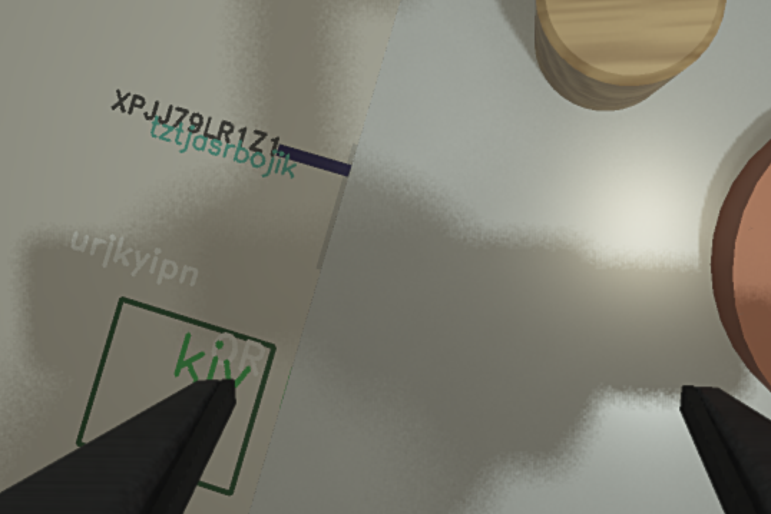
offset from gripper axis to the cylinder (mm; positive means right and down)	26, -54
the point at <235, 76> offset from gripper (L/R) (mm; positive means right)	-49
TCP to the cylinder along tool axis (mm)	23
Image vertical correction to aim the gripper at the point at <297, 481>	down
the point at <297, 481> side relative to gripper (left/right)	left
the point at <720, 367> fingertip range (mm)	73
